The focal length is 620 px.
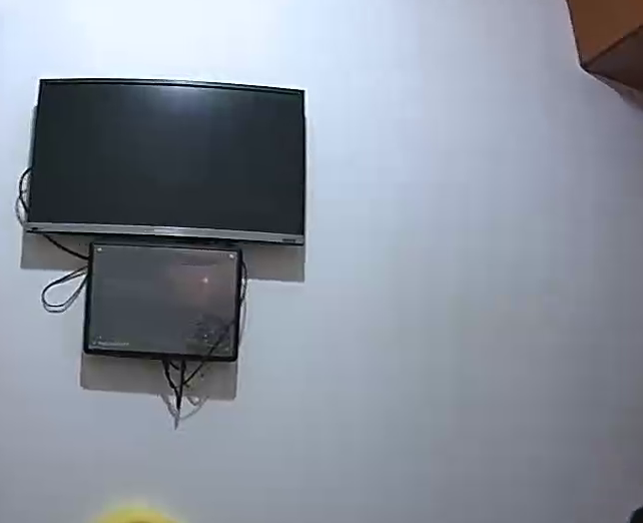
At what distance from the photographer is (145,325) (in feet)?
4.87

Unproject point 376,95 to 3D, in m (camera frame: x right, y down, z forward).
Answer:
(0.183, -0.498, 1.818)

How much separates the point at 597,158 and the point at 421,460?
1216mm

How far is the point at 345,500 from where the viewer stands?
1640mm

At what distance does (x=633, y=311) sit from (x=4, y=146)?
2.07 meters

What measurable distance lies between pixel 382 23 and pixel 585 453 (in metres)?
1.50

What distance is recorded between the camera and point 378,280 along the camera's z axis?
1738 millimetres

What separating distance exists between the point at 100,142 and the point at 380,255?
2.682ft

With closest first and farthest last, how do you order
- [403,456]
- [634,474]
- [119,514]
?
[119,514], [403,456], [634,474]

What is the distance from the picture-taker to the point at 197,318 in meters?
1.52

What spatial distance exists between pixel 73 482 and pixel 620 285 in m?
1.87

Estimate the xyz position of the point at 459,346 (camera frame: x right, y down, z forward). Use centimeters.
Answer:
(41.2, 23.1, 178.3)

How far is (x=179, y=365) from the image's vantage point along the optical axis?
5.130ft

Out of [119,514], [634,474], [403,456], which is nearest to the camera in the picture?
[119,514]

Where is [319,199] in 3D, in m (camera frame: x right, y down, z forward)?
(0.000, -0.171, 1.723)

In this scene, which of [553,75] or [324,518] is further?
[553,75]

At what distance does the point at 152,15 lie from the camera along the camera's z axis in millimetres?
1676

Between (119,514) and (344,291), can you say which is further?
(344,291)

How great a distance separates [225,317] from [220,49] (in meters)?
0.78

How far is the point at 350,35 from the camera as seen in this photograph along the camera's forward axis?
1.83 m

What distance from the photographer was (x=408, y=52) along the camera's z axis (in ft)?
6.14

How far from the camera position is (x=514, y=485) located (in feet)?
5.87
